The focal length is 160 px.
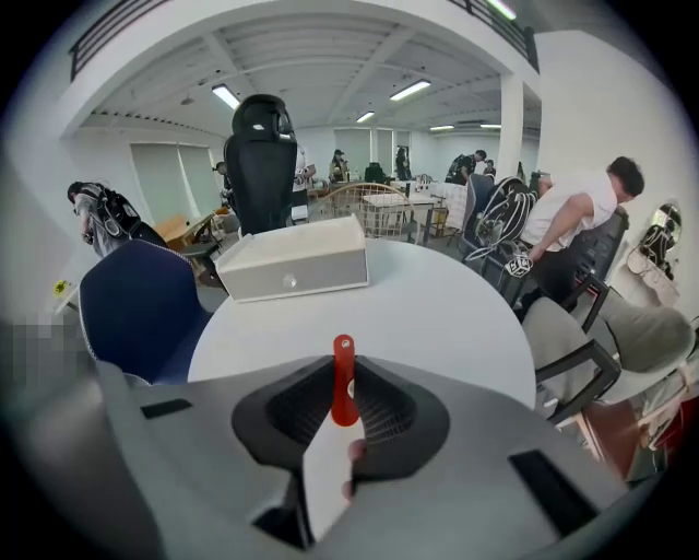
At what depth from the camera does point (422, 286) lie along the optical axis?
0.848 feet

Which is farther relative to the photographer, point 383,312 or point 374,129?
point 374,129

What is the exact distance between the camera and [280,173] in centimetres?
63.2

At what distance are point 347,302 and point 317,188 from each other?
5576 millimetres

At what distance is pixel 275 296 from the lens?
258mm

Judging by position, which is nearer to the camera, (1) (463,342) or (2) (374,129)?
(1) (463,342)

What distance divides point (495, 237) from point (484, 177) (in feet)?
1.287

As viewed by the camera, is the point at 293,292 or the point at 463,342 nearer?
the point at 463,342

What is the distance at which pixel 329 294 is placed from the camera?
0.263m

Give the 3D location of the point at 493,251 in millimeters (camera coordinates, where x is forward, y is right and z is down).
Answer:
(739, 804, -143)

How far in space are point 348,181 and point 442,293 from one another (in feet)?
12.048

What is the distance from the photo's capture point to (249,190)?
481 mm

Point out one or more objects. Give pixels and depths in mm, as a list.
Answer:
- utility knife [344,383]: 97 mm

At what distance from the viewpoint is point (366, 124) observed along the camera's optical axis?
3958 millimetres

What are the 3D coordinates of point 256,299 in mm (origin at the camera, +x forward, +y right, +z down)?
(259, -157, 38)

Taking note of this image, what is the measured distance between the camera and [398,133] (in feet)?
13.623

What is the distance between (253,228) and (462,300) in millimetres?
688

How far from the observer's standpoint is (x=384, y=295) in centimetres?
25.0
